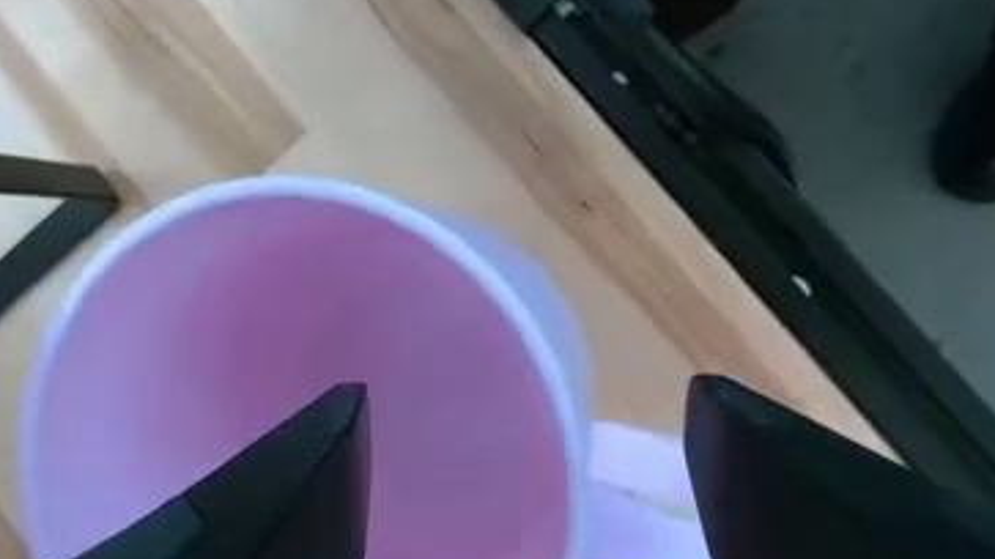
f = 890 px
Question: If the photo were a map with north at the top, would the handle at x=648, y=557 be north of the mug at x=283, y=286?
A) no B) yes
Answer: A

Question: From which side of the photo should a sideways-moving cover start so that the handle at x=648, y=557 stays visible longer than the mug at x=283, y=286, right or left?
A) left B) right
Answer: A

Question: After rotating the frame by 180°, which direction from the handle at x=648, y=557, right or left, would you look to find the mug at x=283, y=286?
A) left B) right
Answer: B

